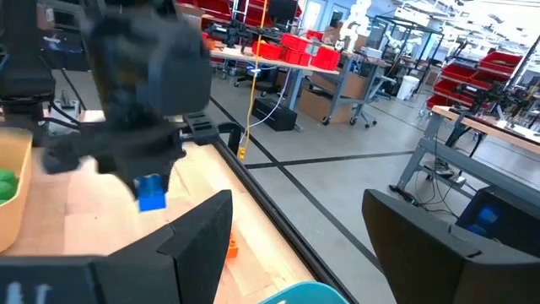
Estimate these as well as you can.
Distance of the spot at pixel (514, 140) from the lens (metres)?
1.80 m.
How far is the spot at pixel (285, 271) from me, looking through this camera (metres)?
0.40 m.
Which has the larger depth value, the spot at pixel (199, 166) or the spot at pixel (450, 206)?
The spot at pixel (450, 206).
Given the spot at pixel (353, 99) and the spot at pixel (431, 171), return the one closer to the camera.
The spot at pixel (431, 171).
